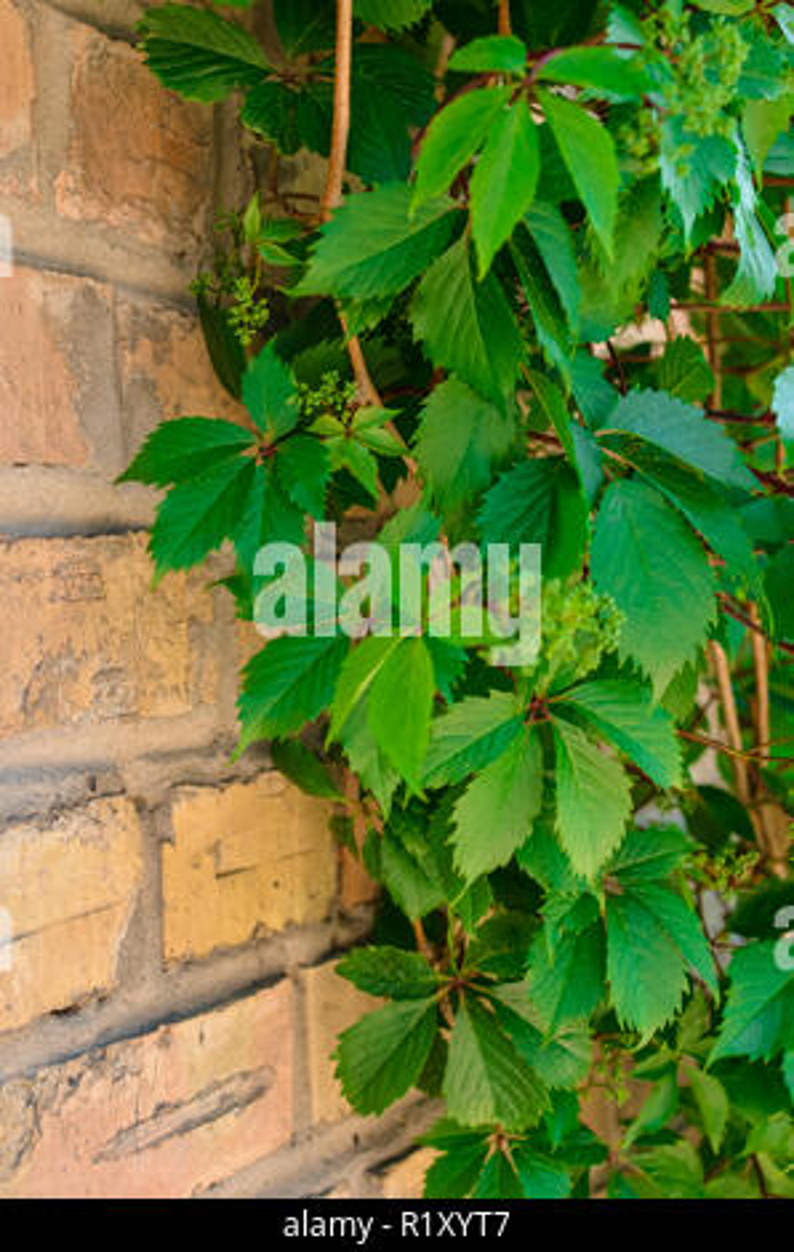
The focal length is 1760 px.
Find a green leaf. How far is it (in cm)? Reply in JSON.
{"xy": [654, 579], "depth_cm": 64.8}
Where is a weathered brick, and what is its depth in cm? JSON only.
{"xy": [134, 147], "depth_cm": 69.9}
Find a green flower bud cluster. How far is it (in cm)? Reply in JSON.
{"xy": [574, 635], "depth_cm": 65.9}
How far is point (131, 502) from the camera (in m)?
0.707
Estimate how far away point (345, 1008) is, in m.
0.811
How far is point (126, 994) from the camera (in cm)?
70.9
